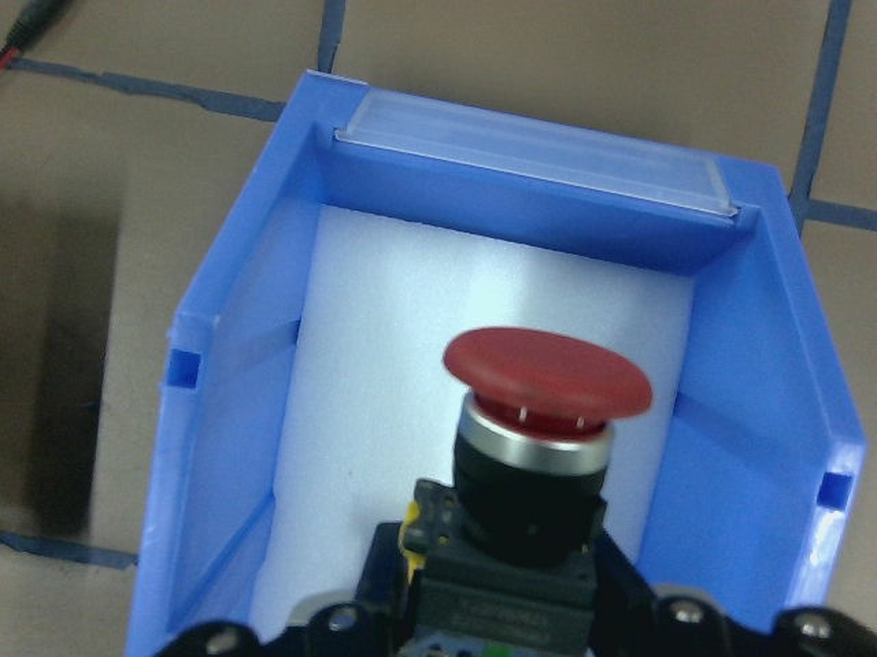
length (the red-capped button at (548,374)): 0.043 m
